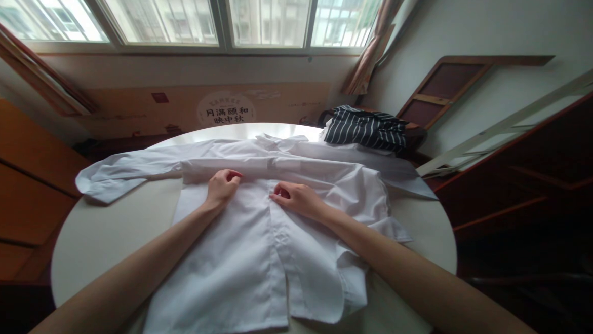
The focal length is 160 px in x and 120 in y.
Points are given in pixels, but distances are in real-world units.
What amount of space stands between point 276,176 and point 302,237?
0.185m

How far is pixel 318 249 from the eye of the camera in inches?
9.12

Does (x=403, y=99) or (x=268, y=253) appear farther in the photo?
(x=403, y=99)

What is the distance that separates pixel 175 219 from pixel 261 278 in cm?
20.2

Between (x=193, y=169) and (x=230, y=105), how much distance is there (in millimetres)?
1324

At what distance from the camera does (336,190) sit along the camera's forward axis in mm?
345

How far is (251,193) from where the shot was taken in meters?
0.344

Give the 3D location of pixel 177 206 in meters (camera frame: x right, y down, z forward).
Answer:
(-0.242, 0.107, 0.288)

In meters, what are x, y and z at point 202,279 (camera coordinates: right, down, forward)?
(-0.131, 0.208, 0.200)

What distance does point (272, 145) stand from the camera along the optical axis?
49.2cm

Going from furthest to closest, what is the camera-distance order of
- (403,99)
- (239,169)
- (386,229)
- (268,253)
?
(403,99) > (239,169) > (386,229) > (268,253)

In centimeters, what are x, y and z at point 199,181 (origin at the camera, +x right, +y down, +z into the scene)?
(-23.2, 4.4, 35.0)

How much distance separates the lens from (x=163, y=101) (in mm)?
1146

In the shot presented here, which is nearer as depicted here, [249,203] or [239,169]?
[249,203]

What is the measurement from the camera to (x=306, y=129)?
5.904ft

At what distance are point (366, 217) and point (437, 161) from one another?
3.863 feet

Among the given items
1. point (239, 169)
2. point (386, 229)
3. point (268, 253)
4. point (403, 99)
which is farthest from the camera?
point (403, 99)

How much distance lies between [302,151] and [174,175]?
351 mm

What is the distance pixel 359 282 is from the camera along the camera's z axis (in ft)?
0.642

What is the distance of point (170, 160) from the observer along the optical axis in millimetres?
392

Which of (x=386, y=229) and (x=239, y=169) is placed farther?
(x=239, y=169)

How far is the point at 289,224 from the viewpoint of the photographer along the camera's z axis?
0.263 meters

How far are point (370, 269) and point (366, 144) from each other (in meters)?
0.324
